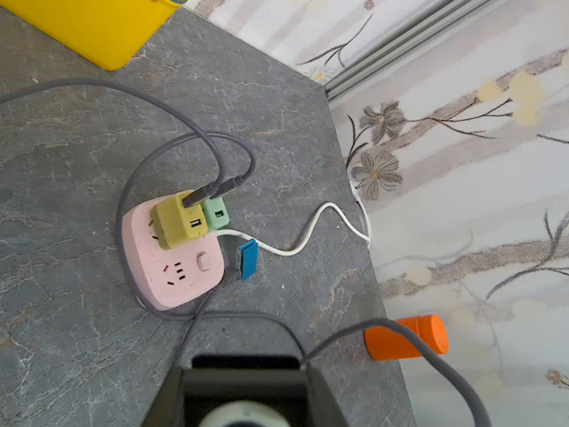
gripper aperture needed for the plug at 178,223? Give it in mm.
48 millimetres
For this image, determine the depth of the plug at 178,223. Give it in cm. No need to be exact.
33 centimetres
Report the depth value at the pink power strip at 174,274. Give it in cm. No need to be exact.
35 centimetres
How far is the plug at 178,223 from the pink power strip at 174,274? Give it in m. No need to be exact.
0.05 metres
